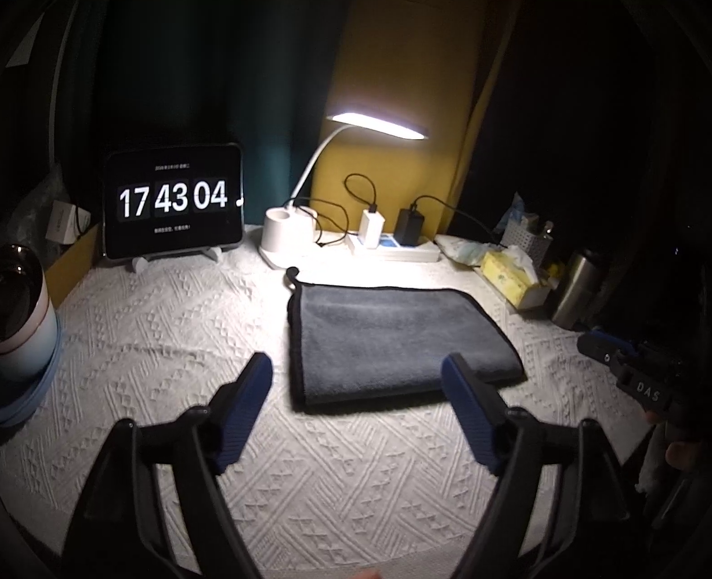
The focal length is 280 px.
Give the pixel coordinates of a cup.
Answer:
(17, 302)

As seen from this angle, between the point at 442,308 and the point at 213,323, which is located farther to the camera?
the point at 442,308

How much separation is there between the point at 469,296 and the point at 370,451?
0.323 metres

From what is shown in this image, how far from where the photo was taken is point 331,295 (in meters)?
0.392

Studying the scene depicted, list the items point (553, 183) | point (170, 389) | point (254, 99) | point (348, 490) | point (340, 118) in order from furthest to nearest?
point (553, 183)
point (254, 99)
point (340, 118)
point (170, 389)
point (348, 490)

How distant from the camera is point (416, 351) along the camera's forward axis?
0.326m

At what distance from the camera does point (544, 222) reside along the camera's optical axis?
0.589 metres

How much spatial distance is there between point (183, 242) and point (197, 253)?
0.034 m

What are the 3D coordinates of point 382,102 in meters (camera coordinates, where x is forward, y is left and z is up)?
(0.397, -0.047, 0.322)

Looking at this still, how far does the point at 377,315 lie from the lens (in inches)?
14.35

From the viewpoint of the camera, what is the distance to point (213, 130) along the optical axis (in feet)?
1.276

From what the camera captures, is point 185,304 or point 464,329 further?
point 464,329

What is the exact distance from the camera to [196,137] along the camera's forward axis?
15.07 inches

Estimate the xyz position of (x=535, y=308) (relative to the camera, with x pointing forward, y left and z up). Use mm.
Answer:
(495, -378, -42)

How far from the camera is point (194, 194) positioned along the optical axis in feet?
1.252

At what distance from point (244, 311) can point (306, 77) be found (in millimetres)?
396

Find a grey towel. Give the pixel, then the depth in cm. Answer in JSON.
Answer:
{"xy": [393, 338], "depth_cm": 34.1}

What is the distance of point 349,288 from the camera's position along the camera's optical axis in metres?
0.419

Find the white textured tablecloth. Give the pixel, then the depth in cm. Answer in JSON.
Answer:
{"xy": [152, 338], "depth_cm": 25.5}

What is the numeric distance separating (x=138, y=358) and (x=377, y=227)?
42.2 centimetres
